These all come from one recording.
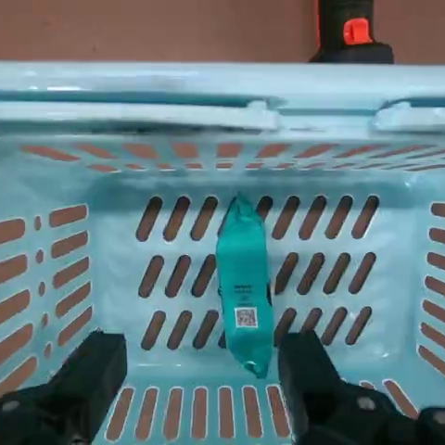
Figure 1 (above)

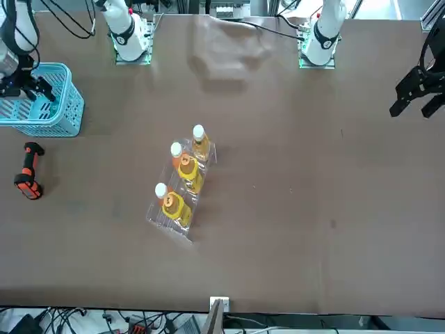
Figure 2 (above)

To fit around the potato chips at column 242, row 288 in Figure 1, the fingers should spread 35 mm.
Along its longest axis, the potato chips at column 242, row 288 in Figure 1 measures 130 mm.
